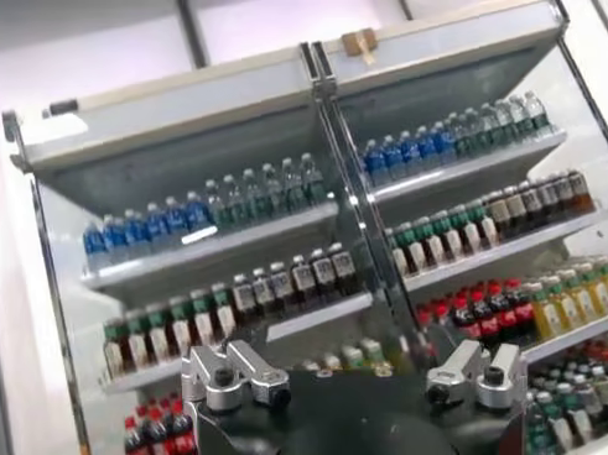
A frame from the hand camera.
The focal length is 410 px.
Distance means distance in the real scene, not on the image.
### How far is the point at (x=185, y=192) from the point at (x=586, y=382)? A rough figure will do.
The vector from the point at (x=185, y=192) to the point at (x=586, y=382) has a length of 1.7 metres.

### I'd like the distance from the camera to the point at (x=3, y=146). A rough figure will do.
Judging by eye, the point at (x=3, y=146) is 2.2 metres from the camera.

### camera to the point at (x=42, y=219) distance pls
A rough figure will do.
The point at (x=42, y=219) has a depth from the camera of 1.3 metres.

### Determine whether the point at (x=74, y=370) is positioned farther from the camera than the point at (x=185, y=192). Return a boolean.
False

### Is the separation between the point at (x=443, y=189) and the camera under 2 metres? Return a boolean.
True

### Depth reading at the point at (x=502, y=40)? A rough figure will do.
The distance between the camera and the point at (x=502, y=40) comes out to 1.5 metres.

